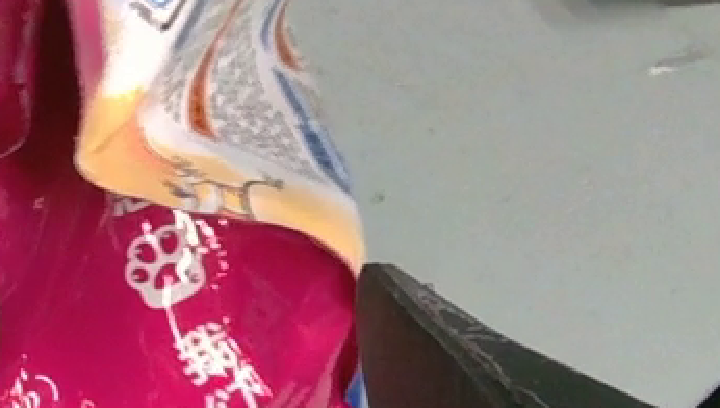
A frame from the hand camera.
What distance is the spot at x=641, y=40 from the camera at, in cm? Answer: It's roughly 48 centimeters from the lens.
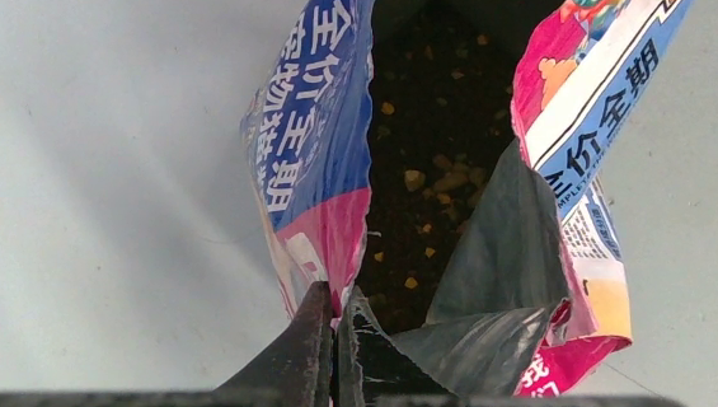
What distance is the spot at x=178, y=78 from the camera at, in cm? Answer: It's roughly 48 centimeters from the lens.
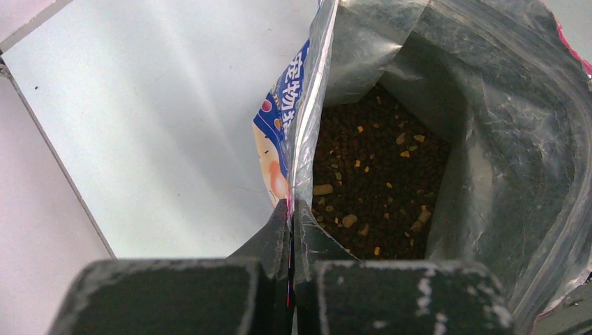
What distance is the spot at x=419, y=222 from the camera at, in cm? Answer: It's roughly 31 centimeters from the lens.
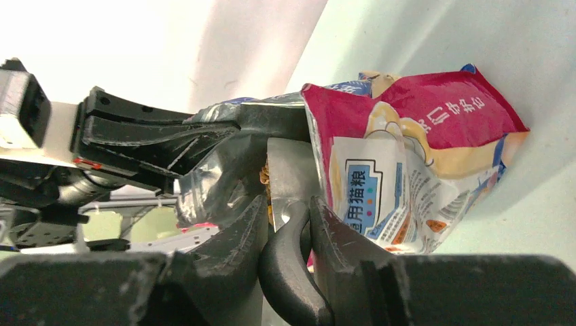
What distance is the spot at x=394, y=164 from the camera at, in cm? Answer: It's roughly 21 centimeters from the lens.
